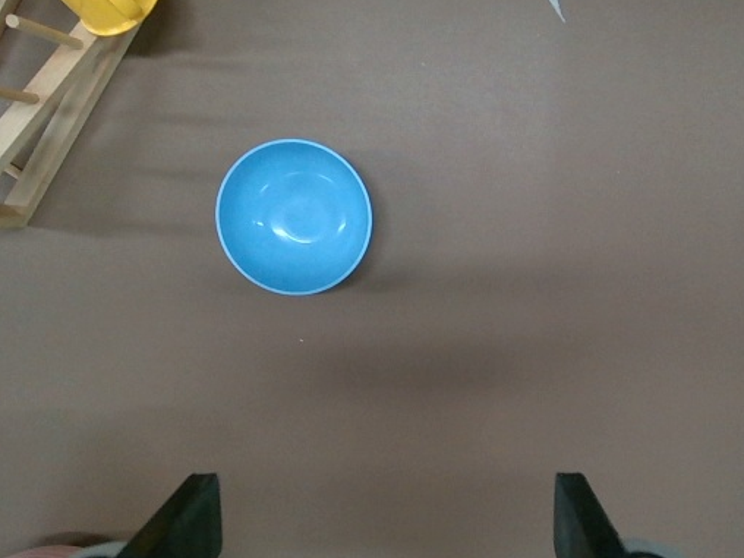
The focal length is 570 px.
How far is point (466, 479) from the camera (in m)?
0.59
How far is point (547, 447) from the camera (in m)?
0.58
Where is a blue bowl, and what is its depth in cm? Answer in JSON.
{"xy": [292, 207], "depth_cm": 52.6}
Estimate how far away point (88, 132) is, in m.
0.53
